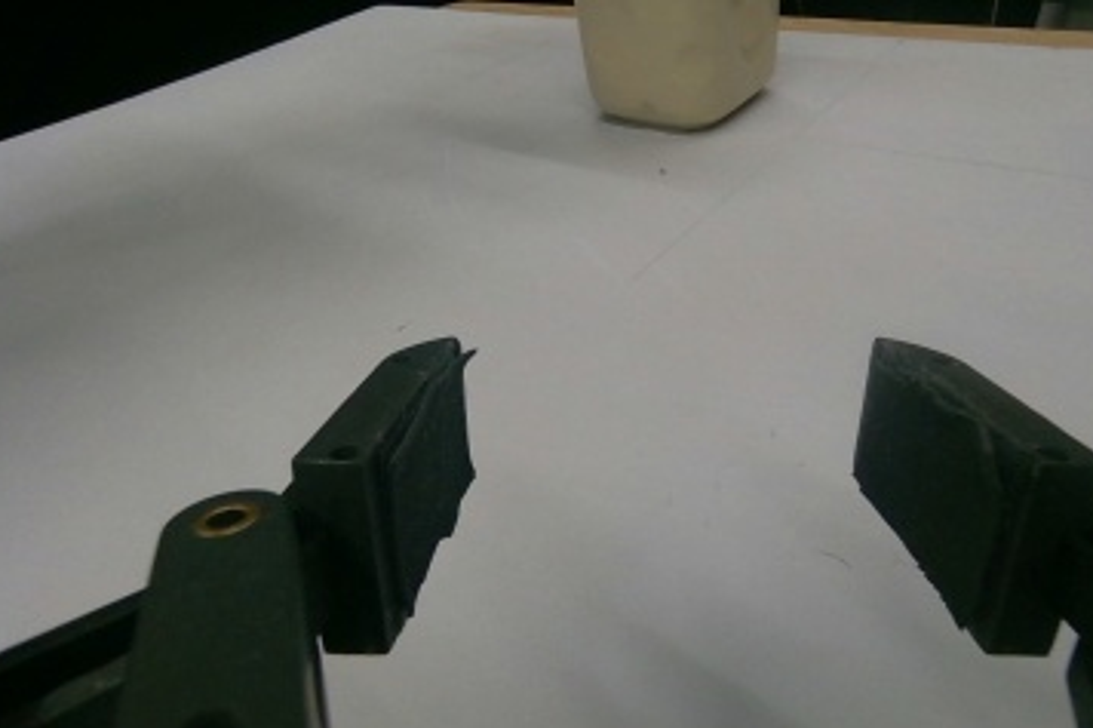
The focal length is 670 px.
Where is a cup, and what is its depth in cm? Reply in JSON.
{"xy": [676, 56], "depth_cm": 30.0}
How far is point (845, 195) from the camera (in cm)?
26.5
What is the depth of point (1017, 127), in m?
0.289
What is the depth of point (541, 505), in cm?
16.8
